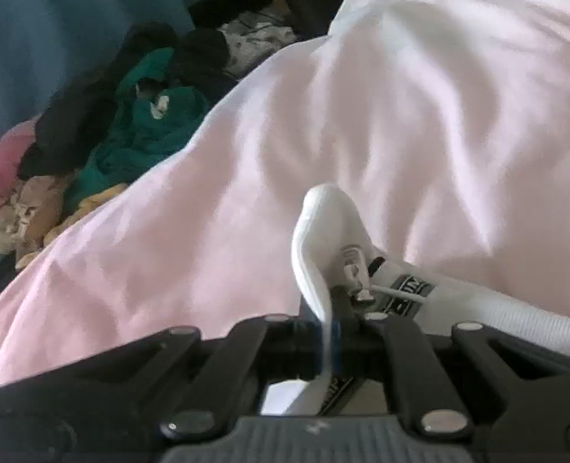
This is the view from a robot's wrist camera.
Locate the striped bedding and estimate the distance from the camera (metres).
I can't see the striped bedding here.
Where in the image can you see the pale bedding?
x=486, y=95
